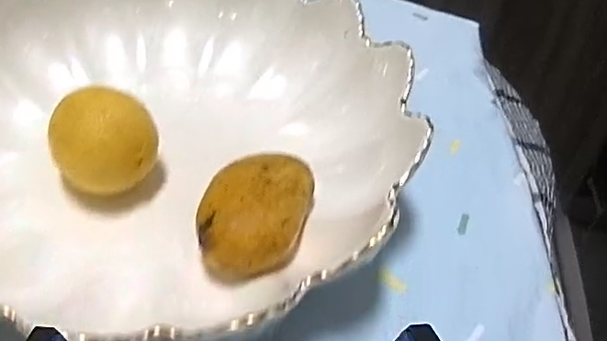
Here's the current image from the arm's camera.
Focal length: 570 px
> Tell me how far into the scene the yellow fruit located at (102,133) sits, measured from the camera.
26.4 centimetres
> What depth would a depth sensor at the camera report for the white scalloped bowl located at (240,66)?
36.0 centimetres
> width of the yellow fruit located at (102,133)?
5.3 centimetres
